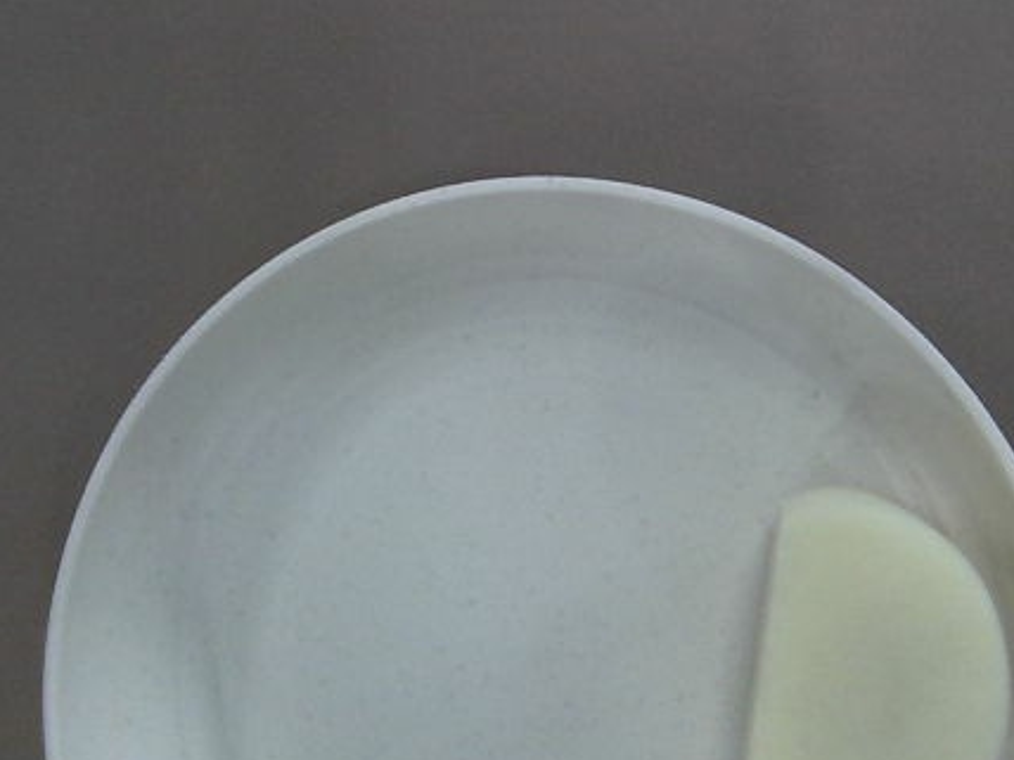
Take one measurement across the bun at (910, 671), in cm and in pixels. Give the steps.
Actual size: about 4.8 cm
Opposite edges: (757, 654), (1009, 682)
Size in the image = sqrt((1009 - 757)^2 + (682 - 654)^2) = 254 px
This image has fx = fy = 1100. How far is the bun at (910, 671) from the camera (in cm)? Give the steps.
Distance from the camera = focal length * actual size / size in the image = 1100 * 4.8 / 254 = 20.8 cm
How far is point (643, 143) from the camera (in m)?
0.247
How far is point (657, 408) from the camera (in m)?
0.233
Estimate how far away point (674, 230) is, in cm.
22.2
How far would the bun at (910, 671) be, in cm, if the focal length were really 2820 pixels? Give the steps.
Distance from the camera = focal length * actual size / size in the image = 2820 * 4.8 / 254 = 53.3 cm
